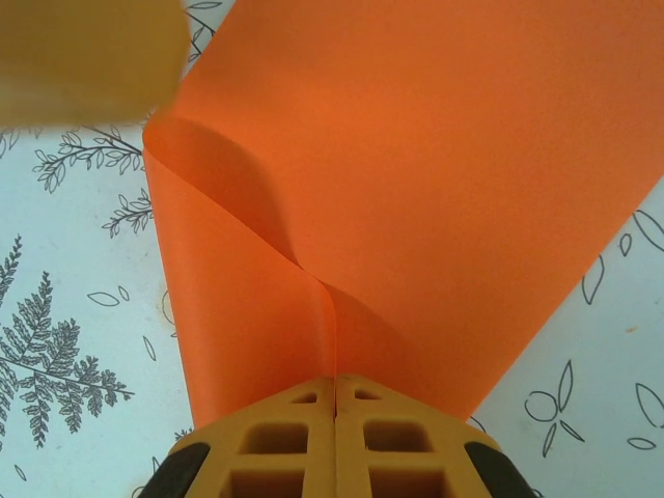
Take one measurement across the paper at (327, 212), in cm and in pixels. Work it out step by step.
Real size: about 10.5 cm
Endpoints: (155, 212), (630, 212)
Size in the image = 630 - 155 = 475 px
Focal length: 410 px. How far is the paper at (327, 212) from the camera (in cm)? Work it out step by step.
Distance = focal length * real size / size in the image = 410 * 10.5 / 475 = 9.1 cm
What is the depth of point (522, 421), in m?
0.088
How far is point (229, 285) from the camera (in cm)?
9.4
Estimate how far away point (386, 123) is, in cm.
9.0
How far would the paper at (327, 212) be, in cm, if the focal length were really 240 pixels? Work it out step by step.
Distance = focal length * real size / size in the image = 240 * 10.5 / 475 = 5.3 cm
